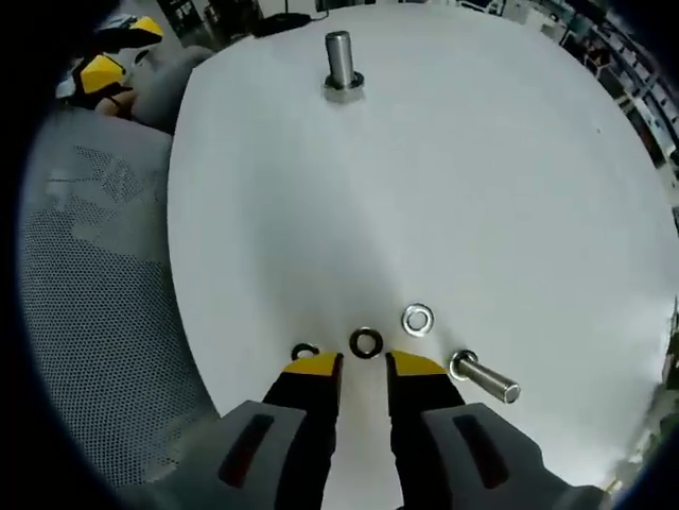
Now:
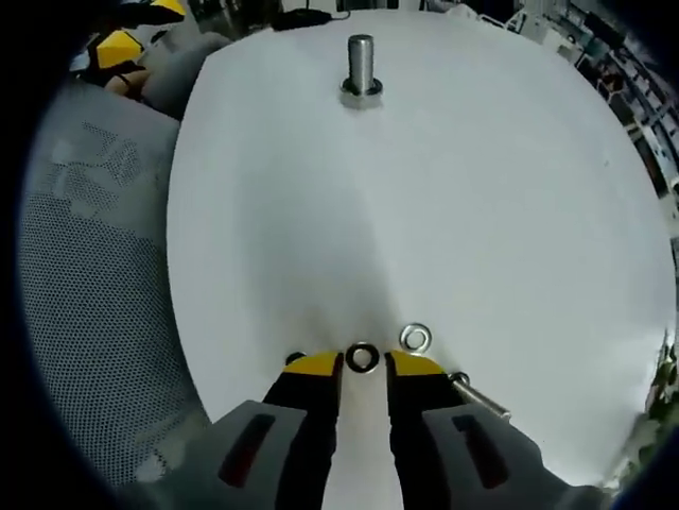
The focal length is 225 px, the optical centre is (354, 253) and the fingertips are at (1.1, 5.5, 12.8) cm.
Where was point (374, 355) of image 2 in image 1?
[378, 341]
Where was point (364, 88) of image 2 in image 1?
[346, 82]
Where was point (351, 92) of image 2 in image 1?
[334, 88]
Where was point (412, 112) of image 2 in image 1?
[395, 102]
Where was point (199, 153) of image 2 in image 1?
[194, 161]
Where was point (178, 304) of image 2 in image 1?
[184, 306]
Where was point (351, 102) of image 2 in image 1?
[335, 97]
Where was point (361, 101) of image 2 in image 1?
[344, 95]
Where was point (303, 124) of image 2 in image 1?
[290, 124]
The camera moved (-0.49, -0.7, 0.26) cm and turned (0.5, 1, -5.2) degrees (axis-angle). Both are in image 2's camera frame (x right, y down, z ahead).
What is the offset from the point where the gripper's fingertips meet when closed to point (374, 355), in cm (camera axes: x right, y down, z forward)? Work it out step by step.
In image 1: (378, 341)
Lens distortion: too large to triangulate
Depth by eye ≈ 12.3 cm
Right of the camera ≈ 1.2 cm
Down from the camera ≈ 6.0 cm
Offset = (right, down, depth) − fingertips = (1.2, 6.0, 12.3) − (1.1, 5.5, 12.8) = (0.1, 0.5, -0.5) cm
If I closed now, would that point be between the fingertips? yes
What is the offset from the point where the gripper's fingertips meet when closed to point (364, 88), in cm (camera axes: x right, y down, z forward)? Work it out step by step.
In image 1: (346, 82)
Lens distortion: too large to triangulate
Depth by eye ≈ 14.9 cm
Right of the camera ≈ 0.8 cm
Down from the camera ≈ -13.6 cm
Offset = (right, down, depth) − fingertips = (0.8, -13.6, 14.9) − (1.1, 5.5, 12.8) = (-0.3, -19.1, 2.1) cm
If I closed now, would that point be between the fingertips? no
